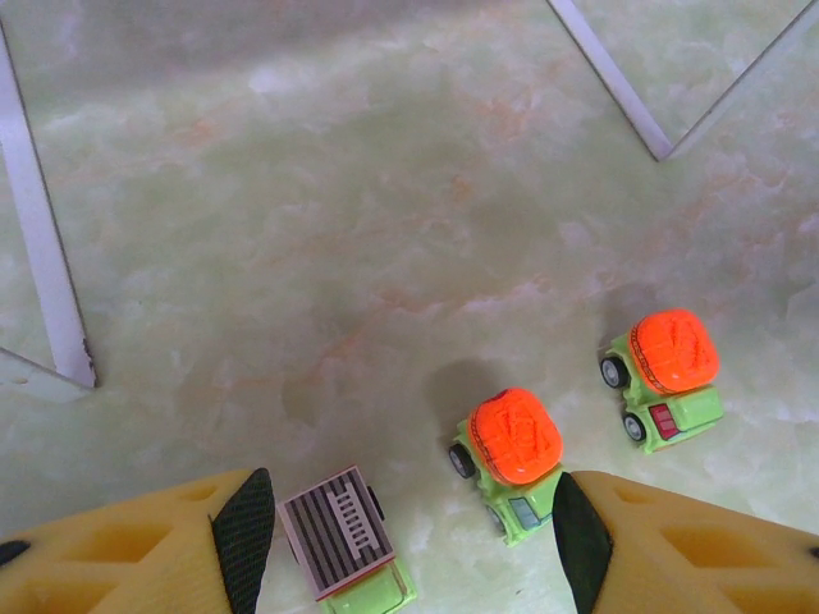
**Question:** If we want the gripper closer to the orange-topped car near 512,448, do we nudge it right or left?
**Answer:** right

**Question:** When the grey-topped car near 339,531 is moved to the orange-topped car near 512,448, does it go right or left in the photo?
**Answer:** right

**Question:** Advancing 7cm: do the gripper fingertips pass the orange-topped car near 512,448? Return a boolean.
**Answer:** True

